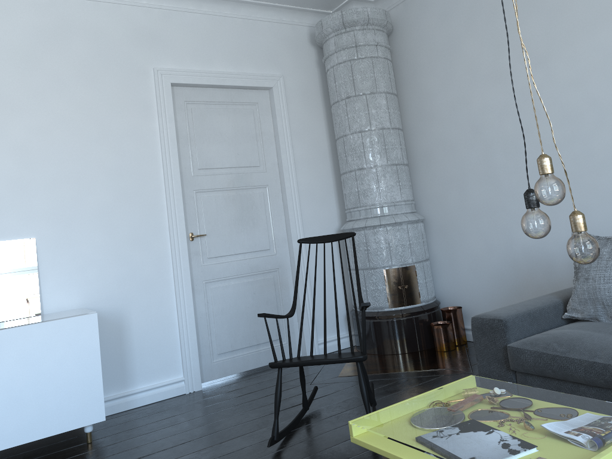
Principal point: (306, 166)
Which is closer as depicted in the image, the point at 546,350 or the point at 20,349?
the point at 546,350

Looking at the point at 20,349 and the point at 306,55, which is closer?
the point at 20,349

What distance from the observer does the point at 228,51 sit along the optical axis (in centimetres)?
454

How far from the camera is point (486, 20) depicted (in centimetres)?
402

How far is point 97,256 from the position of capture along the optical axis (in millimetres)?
3695

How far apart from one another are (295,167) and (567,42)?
2.33 meters

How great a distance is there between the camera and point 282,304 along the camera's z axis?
444cm

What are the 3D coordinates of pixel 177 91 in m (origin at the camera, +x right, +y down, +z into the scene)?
(-1.05, -0.61, 4.28)

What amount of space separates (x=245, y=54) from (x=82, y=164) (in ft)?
5.52

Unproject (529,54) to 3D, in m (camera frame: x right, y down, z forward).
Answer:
(1.58, -0.80, 3.72)

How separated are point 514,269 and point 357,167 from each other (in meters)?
1.46

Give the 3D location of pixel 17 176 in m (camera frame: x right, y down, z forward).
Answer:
(-1.93, 0.06, 3.52)

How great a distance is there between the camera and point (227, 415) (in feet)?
10.6

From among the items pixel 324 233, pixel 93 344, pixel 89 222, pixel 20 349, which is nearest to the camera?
pixel 20 349

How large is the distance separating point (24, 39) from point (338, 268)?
3080 millimetres

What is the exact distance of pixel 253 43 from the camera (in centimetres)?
468

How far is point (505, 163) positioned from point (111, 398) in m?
3.25

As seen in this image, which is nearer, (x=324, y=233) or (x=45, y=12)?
(x=45, y=12)

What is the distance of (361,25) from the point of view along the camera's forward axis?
14.9 ft

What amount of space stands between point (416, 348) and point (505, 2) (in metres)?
2.72

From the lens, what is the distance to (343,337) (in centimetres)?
460

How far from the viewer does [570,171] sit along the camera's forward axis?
3.50 m

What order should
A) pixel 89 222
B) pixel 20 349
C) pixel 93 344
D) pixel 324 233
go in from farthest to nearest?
pixel 324 233, pixel 89 222, pixel 93 344, pixel 20 349
